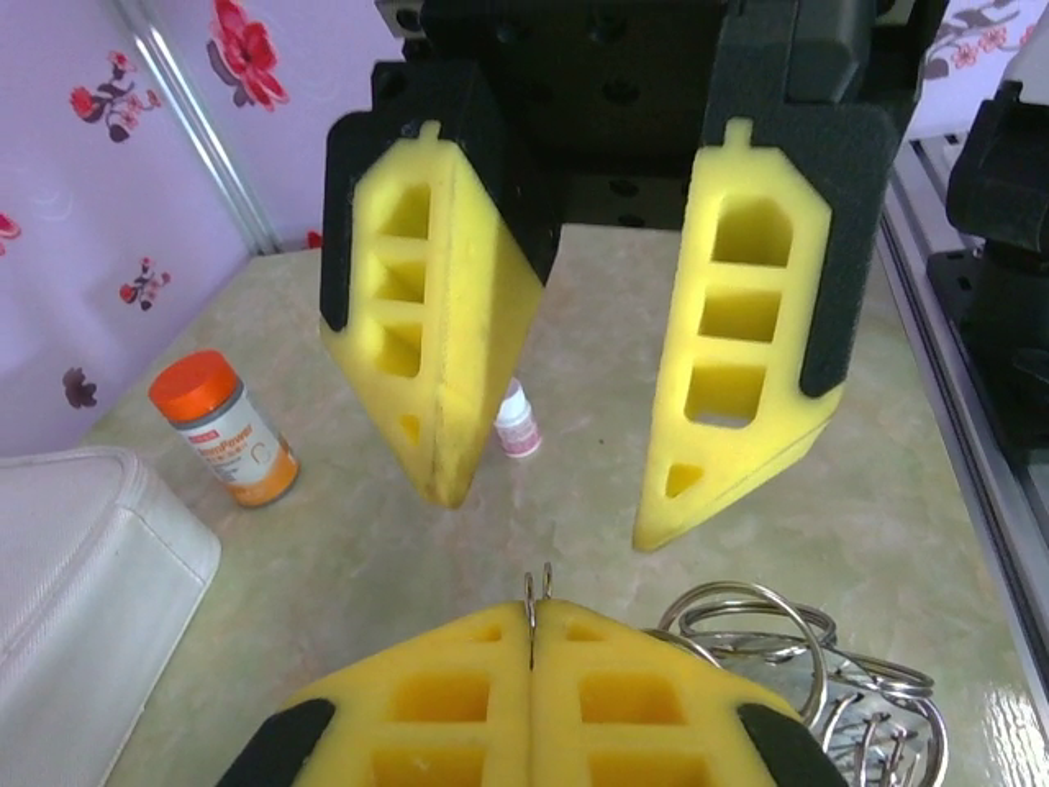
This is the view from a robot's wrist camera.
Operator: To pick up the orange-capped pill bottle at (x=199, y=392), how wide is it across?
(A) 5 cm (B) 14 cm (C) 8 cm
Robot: (A) 5 cm
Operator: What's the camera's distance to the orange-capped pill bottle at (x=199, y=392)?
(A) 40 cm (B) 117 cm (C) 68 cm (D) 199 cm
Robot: (A) 40 cm
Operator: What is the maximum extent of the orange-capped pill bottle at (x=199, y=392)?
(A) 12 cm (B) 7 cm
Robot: (A) 12 cm
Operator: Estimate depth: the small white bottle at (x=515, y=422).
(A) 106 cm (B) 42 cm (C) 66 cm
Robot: (B) 42 cm
